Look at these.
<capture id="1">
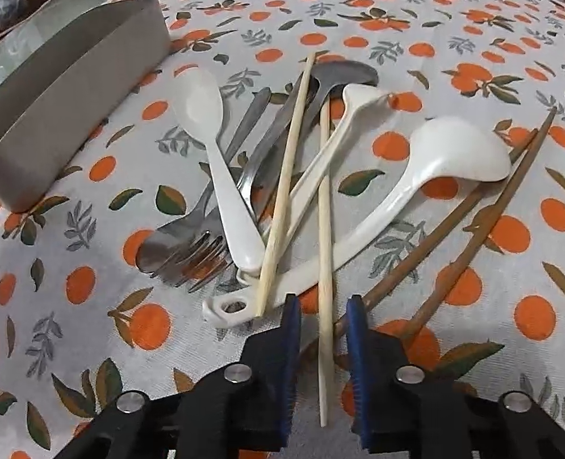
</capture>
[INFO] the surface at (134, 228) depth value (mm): 174
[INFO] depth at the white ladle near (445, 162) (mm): 145
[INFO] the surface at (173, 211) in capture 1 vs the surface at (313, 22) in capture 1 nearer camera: surface at (173, 211) in capture 1
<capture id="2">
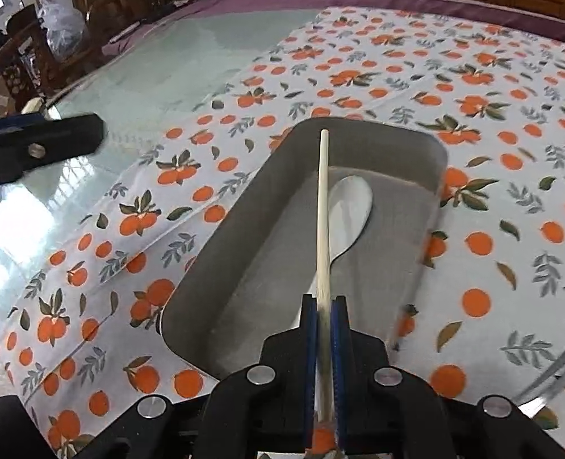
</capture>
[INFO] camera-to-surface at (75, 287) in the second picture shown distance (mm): 293
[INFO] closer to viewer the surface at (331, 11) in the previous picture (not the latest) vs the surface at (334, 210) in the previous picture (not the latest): surface at (334, 210) in the previous picture (not the latest)
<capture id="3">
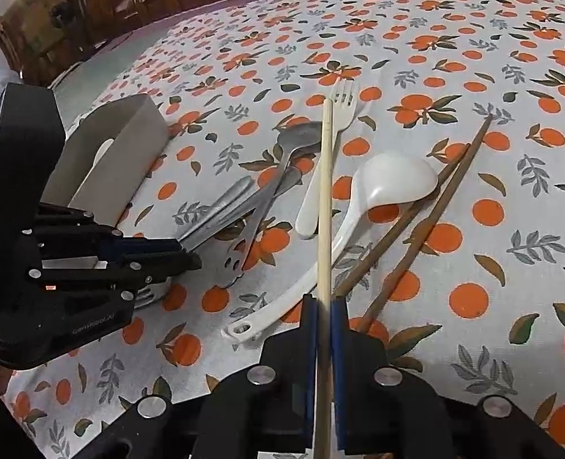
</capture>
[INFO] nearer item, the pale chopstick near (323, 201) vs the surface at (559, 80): pale chopstick near (323, 201)
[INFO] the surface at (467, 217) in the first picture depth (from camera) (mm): 149
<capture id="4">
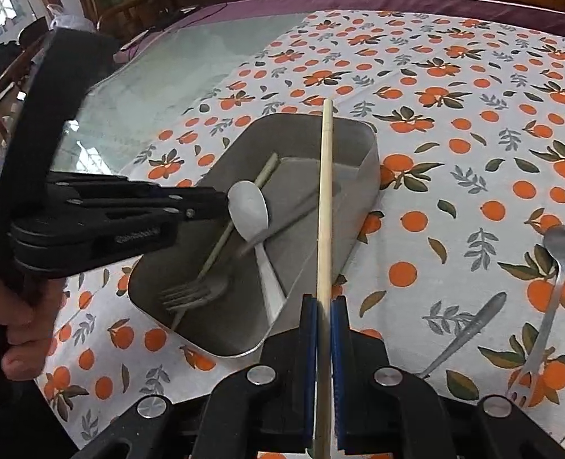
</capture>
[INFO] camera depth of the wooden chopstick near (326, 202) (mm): 145
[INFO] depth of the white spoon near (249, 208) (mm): 296
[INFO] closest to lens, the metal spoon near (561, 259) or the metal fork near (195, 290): metal spoon
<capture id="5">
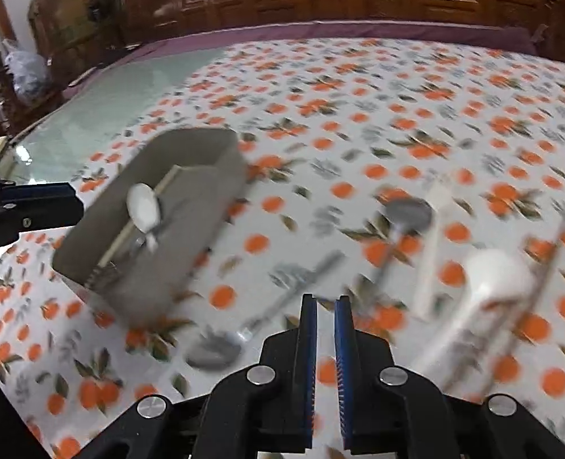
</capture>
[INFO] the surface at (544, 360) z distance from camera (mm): 173
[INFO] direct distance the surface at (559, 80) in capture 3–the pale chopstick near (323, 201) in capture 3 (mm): 293
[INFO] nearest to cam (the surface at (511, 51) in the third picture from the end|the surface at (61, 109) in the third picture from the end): surface at (511, 51) in the third picture from the end
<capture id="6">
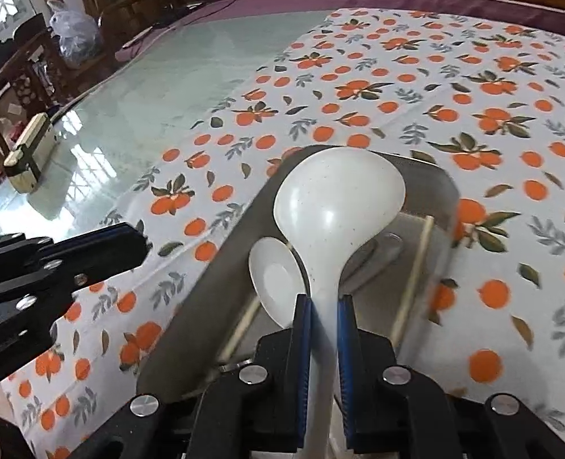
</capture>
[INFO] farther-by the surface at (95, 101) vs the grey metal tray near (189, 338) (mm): 467
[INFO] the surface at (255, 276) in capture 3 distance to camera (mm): 221
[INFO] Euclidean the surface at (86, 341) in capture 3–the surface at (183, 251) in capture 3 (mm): 100
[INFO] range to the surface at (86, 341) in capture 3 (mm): 148
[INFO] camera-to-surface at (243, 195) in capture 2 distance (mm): 235
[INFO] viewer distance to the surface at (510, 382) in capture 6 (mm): 156
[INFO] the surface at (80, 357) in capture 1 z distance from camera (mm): 139
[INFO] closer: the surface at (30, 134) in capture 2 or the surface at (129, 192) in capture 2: surface at (30, 134) in capture 2
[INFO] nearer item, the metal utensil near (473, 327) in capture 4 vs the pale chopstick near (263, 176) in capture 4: metal utensil
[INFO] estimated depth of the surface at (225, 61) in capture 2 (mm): 536
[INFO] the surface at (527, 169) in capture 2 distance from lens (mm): 257
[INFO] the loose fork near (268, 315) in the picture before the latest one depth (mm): 254
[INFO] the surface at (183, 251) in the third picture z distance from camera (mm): 235
